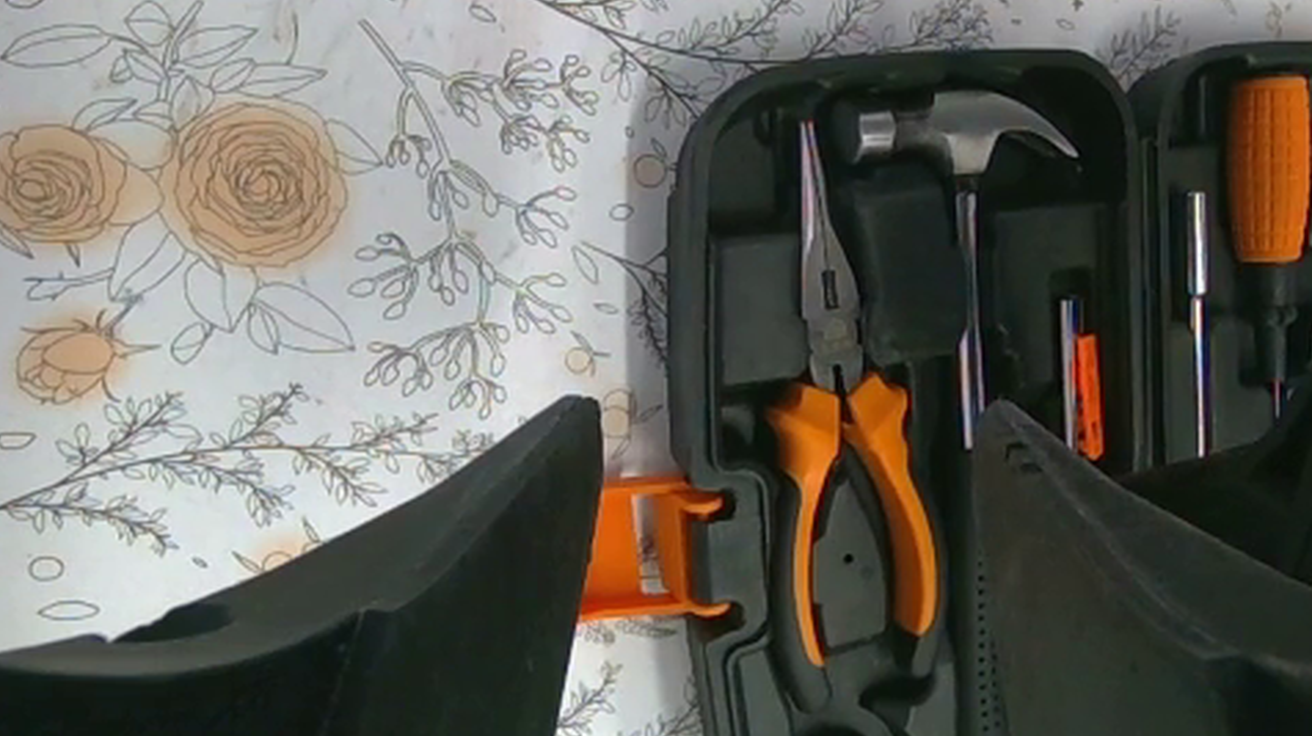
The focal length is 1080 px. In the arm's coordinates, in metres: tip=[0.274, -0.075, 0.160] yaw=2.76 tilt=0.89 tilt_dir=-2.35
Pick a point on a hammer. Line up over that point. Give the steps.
Hammer: at (963, 130)
Where the gripper would land: (543, 312)
Gap right in the picture ≈ 0.112 m
Gap up in the picture ≈ 0.049 m
Picture right, in the arm's axes = (cos(yaw), sin(yaw)) = (cos(2.76), sin(2.76)) = (-0.928, 0.372)
Picture up, in the arm's axes = (-sin(yaw), cos(yaw)) = (-0.372, -0.928)
Move = gap right * picture right + gap up * picture up = 0.112 * (-0.928, 0.372) + 0.049 * (-0.372, -0.928) = (-0.122, -0.004) m
Goal = tip + move = (0.274, -0.075) + (-0.122, -0.004) = (0.152, -0.079) m
Length of the move = sqrt((-0.122)^2 + (-0.004)^2) = 0.122 m
Already lined up (within 0.02 m)? 0.122 >= 0.02, so no
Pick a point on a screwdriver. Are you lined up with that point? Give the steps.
Screwdriver: at (1266, 164)
Where the gripper would land: (543, 312)
Gap right in the picture ≈ 0.229 m
Gap up in the picture ≈ 0.042 m
Picture right, in the arm's axes = (cos(yaw), sin(yaw)) = (cos(2.76), sin(2.76)) = (-0.928, 0.372)
Picture up, in the arm's axes = (-sin(yaw), cos(yaw)) = (-0.372, -0.928)
Move = gap right * picture right + gap up * picture up = 0.229 * (-0.928, 0.372) + 0.042 * (-0.372, -0.928) = (-0.228, 0.046) m
Goal = tip + move = (0.274, -0.075) + (-0.228, 0.046) = (0.046, -0.029) m
Length of the move = sqrt((-0.228)^2 + 0.046^2) = 0.233 m
Lined up (within 0.02 m)? 0.233 >= 0.02, so no
